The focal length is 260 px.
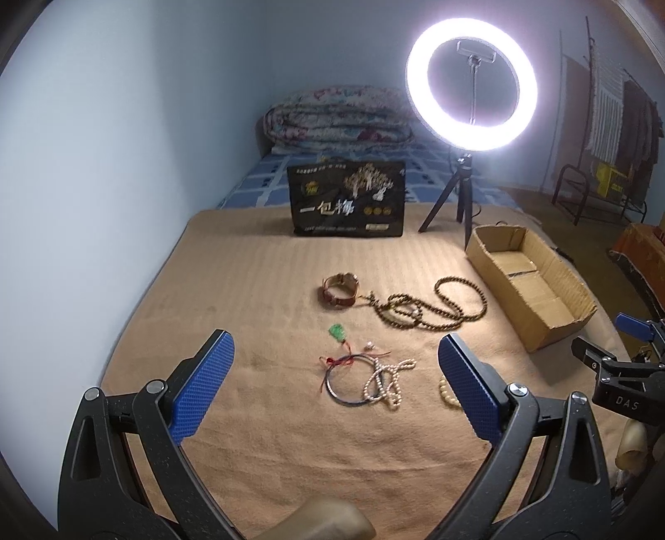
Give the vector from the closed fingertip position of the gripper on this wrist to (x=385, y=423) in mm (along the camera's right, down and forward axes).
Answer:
(58, 148, 113)

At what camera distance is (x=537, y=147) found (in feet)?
4.736

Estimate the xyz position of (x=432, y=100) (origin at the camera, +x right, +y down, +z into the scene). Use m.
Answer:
(0.175, -0.285, 0.362)

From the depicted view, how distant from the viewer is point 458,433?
0.220 meters

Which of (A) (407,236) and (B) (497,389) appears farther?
(A) (407,236)

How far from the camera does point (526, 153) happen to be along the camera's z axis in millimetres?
1501

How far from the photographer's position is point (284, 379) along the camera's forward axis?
0.294 meters

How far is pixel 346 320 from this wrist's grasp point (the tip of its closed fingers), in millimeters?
243

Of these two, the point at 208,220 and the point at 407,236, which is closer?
the point at 407,236

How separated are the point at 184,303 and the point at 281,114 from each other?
95.8 centimetres

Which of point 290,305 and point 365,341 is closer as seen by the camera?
point 365,341

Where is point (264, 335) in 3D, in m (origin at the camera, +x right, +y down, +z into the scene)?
(-0.099, 0.106, 0.348)

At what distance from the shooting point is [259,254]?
501 mm

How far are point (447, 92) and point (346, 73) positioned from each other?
47.71 inches

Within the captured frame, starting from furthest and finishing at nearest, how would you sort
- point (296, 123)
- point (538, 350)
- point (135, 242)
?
point (296, 123), point (135, 242), point (538, 350)

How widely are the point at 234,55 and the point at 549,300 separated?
48.51 inches

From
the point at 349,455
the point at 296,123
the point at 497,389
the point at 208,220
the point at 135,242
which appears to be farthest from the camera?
the point at 296,123

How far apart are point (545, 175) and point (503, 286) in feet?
7.053

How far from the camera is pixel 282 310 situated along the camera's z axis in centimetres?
38.6

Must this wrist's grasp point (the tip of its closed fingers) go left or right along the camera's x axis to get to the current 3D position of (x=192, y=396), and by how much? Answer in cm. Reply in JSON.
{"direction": "left", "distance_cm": 4.9}

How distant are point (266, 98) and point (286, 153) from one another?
388mm

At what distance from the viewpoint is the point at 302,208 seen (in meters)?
0.518

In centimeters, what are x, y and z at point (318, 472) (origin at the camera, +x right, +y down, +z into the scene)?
(-1.5, 22.2, 20.2)

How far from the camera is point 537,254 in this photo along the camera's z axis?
1.374ft

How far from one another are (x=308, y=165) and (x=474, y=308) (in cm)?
39.7

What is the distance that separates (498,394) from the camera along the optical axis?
0.206 feet

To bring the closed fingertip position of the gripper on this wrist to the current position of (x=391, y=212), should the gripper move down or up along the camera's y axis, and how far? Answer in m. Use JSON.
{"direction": "up", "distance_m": 0.137}
